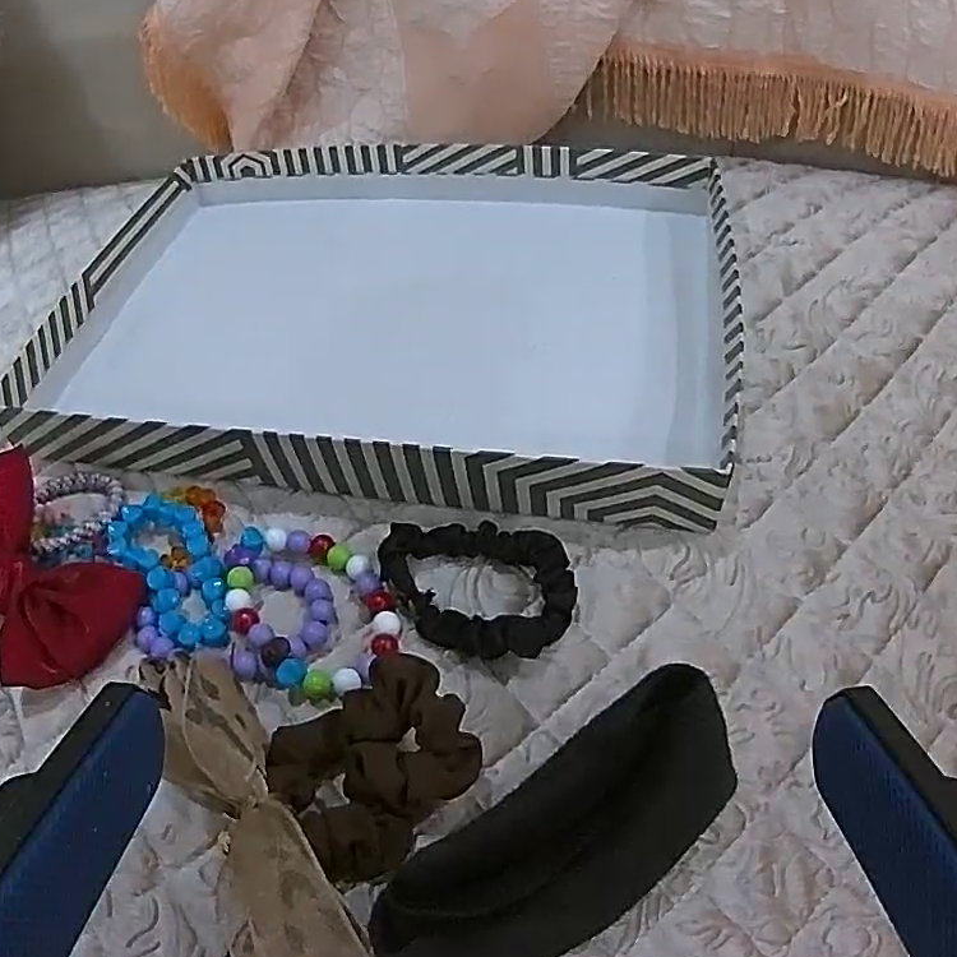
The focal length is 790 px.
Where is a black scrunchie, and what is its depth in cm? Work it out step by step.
Position in the image: (466, 634)
Endpoints: (393, 594), (576, 587)
Size in the image = sqrt((576 - 393)^2 + (594 - 587)^2) = 183 px
Real size: about 6.1 cm
Distance from the camera = focal length * real size / size in the image = 790 * 6.1 / 183 = 26.3 cm
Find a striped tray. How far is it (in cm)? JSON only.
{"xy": [558, 490], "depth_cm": 27.8}
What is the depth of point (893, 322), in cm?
35.0
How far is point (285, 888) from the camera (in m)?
0.18
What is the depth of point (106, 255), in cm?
39.5
